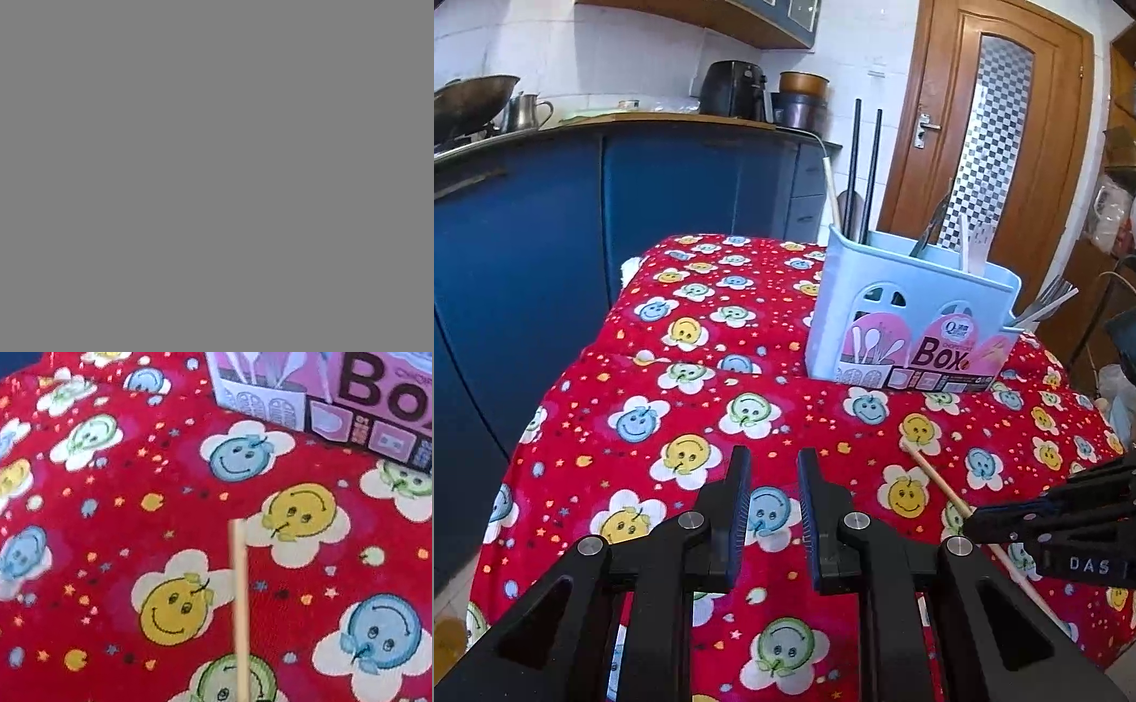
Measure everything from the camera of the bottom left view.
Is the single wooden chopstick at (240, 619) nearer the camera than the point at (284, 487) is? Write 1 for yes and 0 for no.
1
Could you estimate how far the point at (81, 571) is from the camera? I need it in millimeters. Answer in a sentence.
The camera is separated from the point at (81, 571) by 159 mm.
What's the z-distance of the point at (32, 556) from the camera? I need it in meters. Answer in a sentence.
The point at (32, 556) lies at roughly 0.170 m from the camera.
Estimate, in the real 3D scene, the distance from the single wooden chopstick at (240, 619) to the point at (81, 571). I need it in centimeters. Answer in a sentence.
From the single wooden chopstick at (240, 619) to the point at (81, 571) it is 7.3 cm.
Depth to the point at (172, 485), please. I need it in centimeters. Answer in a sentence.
Along the camera's viewing axis, the point at (172, 485) is 17.3 cm out.
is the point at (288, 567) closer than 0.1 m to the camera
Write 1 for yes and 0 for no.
0
